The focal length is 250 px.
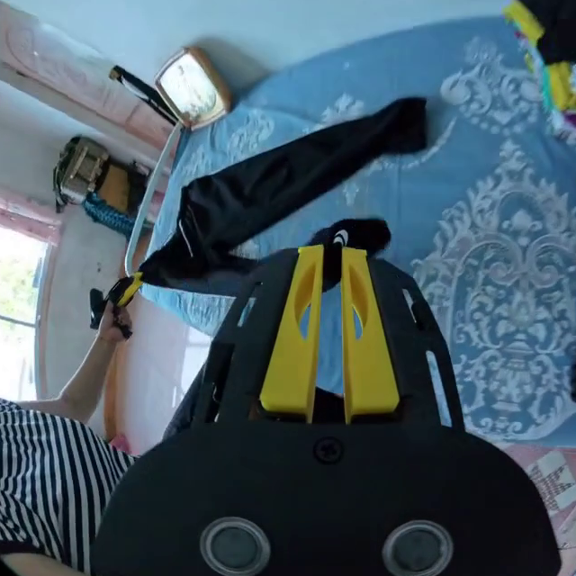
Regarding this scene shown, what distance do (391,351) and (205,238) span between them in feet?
2.33

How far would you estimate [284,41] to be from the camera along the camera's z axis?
0.56 metres

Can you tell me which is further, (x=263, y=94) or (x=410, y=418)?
(x=263, y=94)

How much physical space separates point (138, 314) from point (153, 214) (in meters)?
1.05

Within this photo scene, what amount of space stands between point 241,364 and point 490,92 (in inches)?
22.30

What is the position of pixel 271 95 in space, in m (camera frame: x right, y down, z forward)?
(-0.078, -0.622, 0.678)

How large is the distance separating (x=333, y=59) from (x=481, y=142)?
526 mm

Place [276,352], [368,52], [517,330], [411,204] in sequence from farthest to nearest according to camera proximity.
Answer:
[368,52], [411,204], [517,330], [276,352]

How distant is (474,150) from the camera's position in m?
0.29

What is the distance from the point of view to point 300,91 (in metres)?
0.59

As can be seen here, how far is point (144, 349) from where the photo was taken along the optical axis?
223.4cm

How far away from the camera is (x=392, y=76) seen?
0.40 meters

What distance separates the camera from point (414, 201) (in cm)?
35.9

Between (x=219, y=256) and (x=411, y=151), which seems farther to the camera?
(x=219, y=256)

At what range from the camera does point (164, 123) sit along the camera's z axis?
1.33m

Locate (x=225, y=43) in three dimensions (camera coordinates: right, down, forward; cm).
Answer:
(-26.3, -82.7, 60.7)

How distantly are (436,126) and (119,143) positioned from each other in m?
2.21

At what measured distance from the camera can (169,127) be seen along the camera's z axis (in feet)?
4.50

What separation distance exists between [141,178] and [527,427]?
2.73m

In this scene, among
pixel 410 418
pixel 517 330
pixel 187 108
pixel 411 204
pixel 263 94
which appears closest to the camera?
pixel 410 418

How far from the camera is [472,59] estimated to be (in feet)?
0.92

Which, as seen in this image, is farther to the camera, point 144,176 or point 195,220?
point 144,176

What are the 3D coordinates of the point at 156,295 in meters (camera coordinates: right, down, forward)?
(-0.501, 0.038, 0.901)
